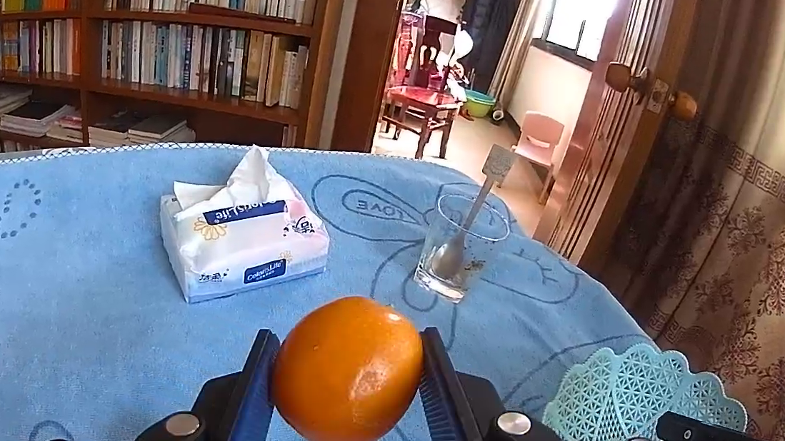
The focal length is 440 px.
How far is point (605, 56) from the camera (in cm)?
129.1
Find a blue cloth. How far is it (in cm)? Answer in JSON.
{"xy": [32, 316], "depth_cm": 26.4}
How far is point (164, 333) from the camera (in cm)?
29.0
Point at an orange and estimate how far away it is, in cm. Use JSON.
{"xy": [350, 364], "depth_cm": 10.1}
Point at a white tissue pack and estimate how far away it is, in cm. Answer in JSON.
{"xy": [251, 232], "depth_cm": 33.5}
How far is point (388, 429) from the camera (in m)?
0.11
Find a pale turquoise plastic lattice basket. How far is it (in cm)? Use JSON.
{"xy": [611, 399], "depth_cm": 27.8}
